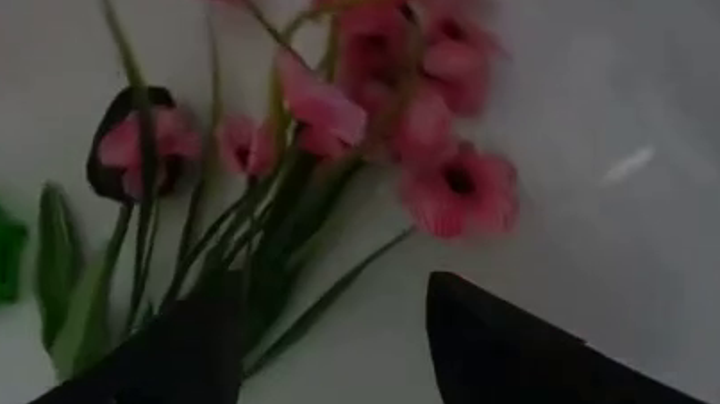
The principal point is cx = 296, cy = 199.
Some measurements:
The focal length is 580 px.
what's the x/y/z offset of the bloom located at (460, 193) from the fingertips in cm? camera axes: x right, y down, z forward
=> (4.3, -2.1, 7.8)
Give me the position of the green leaf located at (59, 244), taking the gripper's closed fingertip point as the reference, in cm along the camera axes (x right, y down, z forward).
=> (-11.2, 0.1, 14.0)
